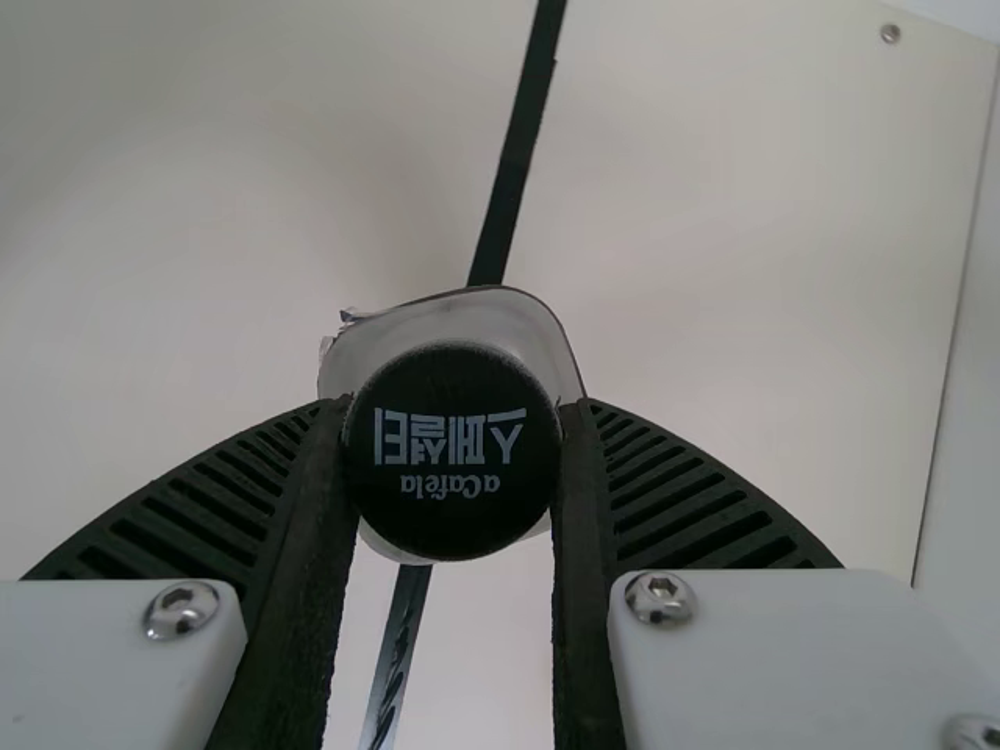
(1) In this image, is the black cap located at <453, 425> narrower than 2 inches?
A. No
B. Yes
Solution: B. Yes
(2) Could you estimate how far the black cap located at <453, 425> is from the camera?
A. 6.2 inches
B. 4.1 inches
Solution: B. 4.1 inches
